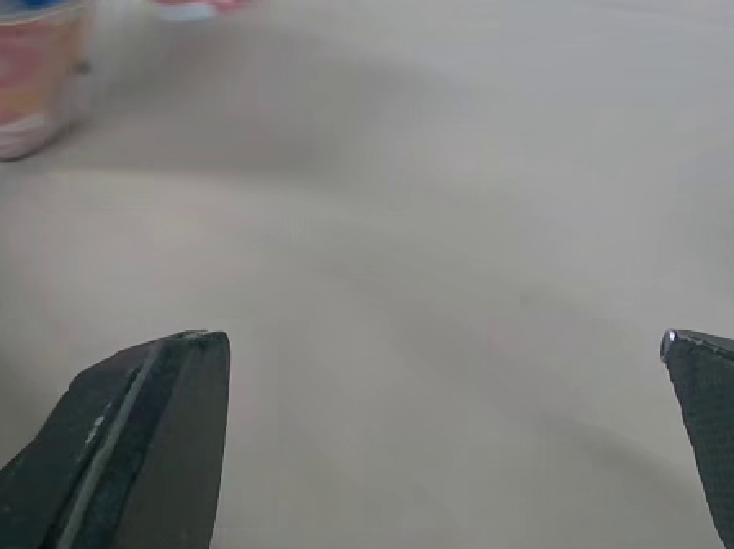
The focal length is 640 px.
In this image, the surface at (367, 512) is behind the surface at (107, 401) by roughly 7 centimeters.
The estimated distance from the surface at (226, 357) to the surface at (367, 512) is 6 centimeters.
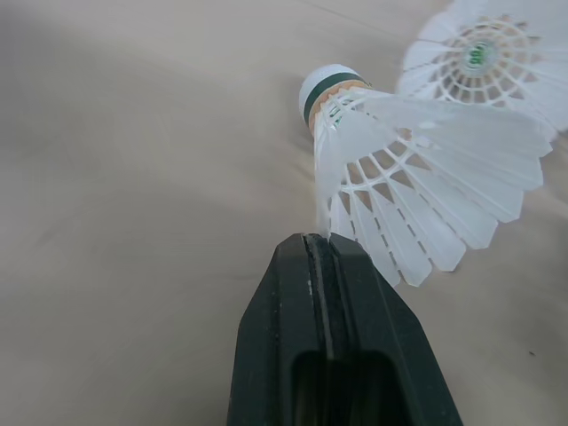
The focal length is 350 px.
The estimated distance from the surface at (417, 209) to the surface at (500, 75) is 8 centimeters.
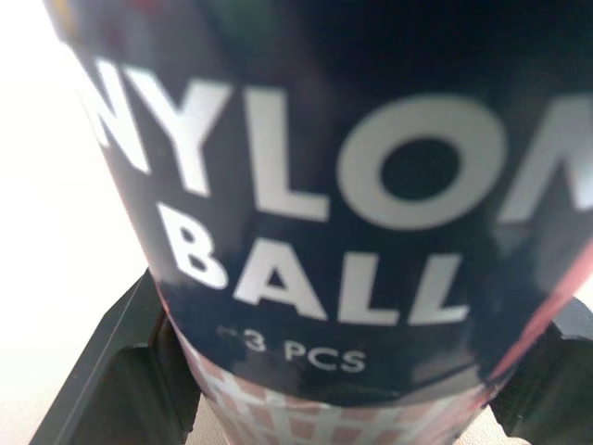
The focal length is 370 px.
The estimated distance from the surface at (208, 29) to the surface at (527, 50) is 3 centimeters.
